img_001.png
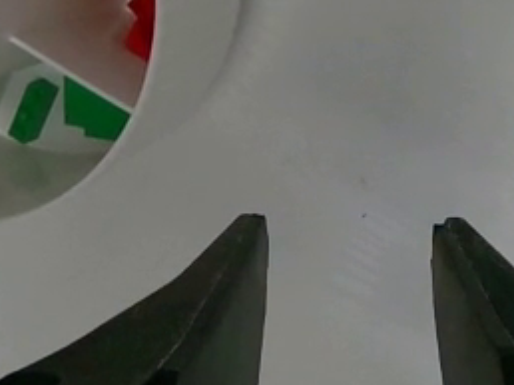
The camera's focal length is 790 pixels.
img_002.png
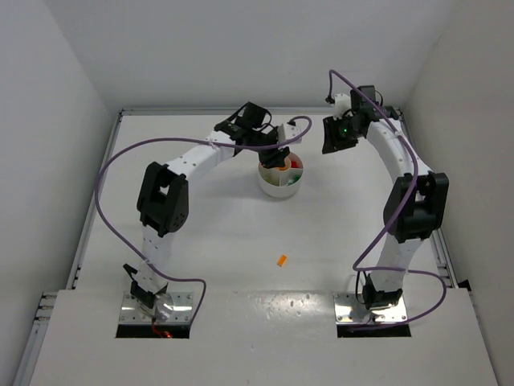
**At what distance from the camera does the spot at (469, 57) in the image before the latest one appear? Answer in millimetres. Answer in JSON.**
{"answer_mm": 281}

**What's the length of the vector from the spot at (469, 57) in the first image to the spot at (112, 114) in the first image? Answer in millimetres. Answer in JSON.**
{"answer_mm": 130}

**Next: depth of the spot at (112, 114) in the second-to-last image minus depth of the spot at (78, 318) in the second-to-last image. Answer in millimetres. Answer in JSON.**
{"answer_mm": -93}

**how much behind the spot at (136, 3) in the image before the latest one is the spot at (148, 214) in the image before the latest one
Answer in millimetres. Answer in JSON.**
{"answer_mm": 76}

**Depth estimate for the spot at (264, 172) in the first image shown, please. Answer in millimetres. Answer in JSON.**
{"answer_mm": 322}

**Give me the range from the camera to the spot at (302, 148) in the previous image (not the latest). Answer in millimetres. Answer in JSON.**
{"answer_mm": 313}

